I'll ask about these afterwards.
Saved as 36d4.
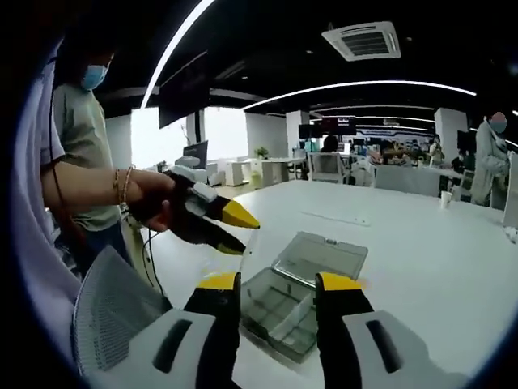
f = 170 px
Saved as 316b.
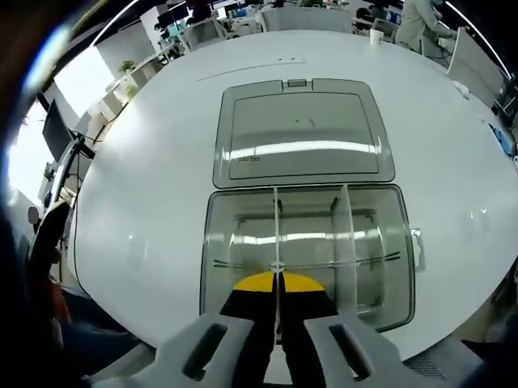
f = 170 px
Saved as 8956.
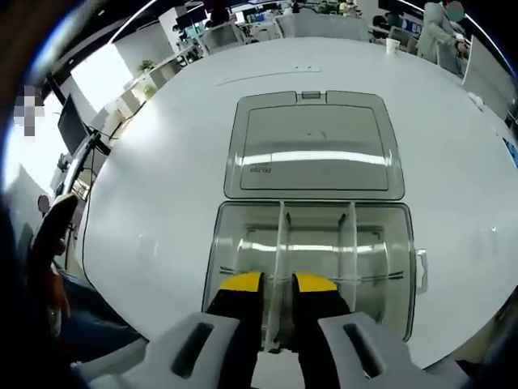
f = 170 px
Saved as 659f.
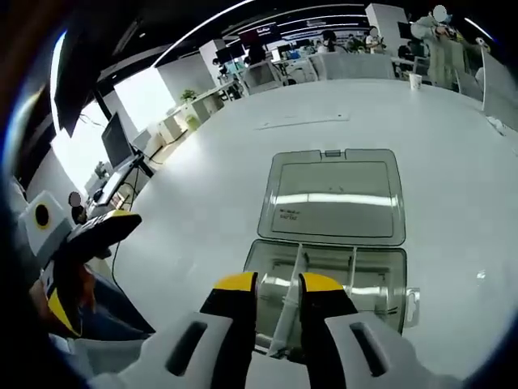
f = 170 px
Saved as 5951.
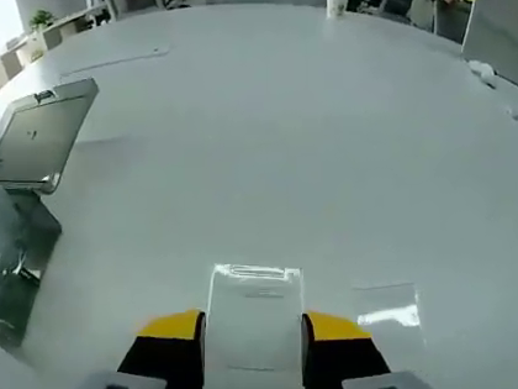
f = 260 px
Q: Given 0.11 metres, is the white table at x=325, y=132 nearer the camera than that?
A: no
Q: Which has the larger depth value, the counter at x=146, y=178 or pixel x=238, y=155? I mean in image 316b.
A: the counter at x=146, y=178
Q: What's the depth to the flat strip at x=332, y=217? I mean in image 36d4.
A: 0.63 metres
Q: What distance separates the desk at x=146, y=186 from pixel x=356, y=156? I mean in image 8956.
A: 0.33 metres
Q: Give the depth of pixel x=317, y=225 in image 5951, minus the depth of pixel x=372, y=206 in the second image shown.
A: 0.03 metres
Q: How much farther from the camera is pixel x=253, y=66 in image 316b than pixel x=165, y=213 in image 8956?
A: 0.13 metres
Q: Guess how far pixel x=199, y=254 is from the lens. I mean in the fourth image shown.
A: 0.25 metres
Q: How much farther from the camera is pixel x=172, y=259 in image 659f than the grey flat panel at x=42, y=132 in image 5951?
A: 0.08 metres
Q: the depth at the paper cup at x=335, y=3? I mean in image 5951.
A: 0.61 metres
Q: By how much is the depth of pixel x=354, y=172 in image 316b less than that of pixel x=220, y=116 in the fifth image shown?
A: 0.13 metres
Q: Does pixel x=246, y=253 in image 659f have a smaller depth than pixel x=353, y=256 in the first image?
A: yes
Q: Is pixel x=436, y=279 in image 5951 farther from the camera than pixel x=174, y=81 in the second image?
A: no
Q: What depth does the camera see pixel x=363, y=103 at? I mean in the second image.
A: 0.14 metres
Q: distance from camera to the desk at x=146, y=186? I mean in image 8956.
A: 0.25 metres
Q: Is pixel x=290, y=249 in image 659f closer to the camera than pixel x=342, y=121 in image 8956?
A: no
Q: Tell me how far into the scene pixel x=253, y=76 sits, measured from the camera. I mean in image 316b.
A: 0.31 metres
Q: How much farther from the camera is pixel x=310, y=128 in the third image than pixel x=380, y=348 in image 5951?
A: 0.03 metres
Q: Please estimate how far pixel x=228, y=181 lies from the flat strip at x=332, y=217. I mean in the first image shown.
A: 4.58 metres
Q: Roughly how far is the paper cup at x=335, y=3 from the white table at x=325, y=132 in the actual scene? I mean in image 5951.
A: 0.66 metres
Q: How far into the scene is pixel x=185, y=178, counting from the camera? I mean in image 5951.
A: 0.21 metres
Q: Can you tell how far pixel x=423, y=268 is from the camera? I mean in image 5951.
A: 0.15 metres
